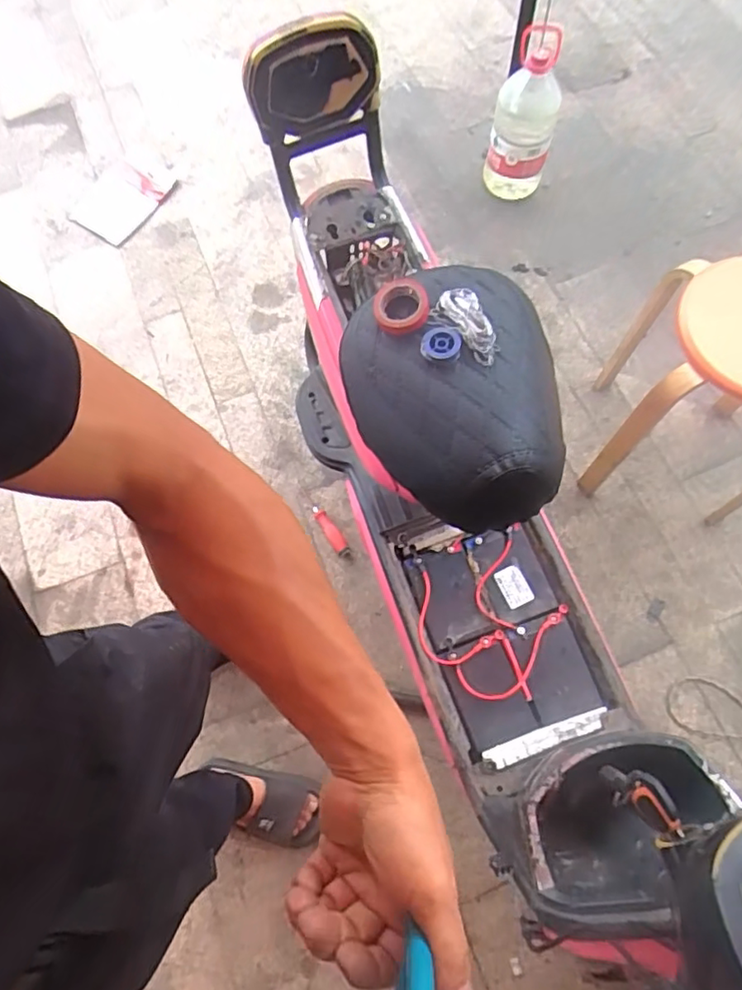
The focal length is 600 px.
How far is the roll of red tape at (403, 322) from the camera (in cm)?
64.5
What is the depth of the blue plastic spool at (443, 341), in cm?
62.5
